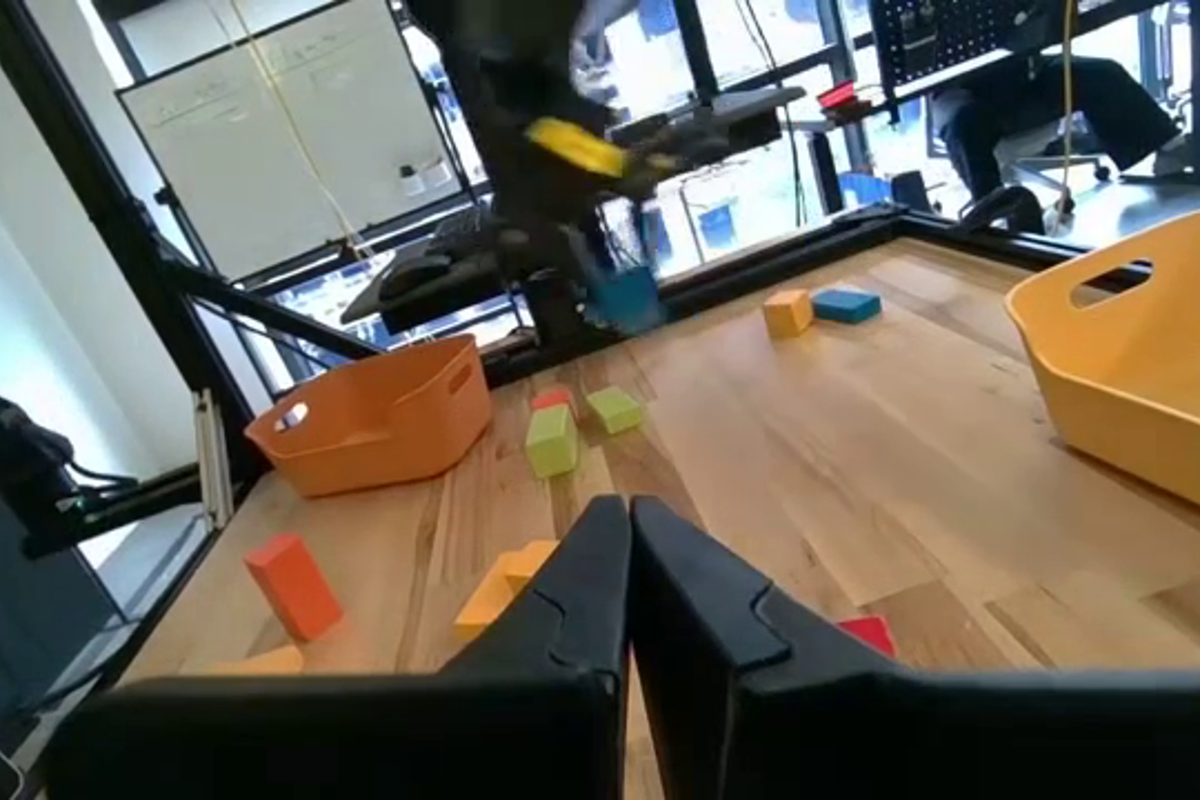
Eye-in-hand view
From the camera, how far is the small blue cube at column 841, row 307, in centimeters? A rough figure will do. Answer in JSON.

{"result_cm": 60}

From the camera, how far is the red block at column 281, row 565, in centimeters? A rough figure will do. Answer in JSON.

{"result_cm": 43}

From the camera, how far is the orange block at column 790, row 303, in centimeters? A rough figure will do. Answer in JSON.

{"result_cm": 61}

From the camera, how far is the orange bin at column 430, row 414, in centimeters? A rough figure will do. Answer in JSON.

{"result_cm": 59}

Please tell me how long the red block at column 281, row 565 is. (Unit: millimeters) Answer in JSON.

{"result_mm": 65}

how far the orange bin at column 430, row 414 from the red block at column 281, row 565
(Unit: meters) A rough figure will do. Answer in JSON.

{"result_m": 0.19}

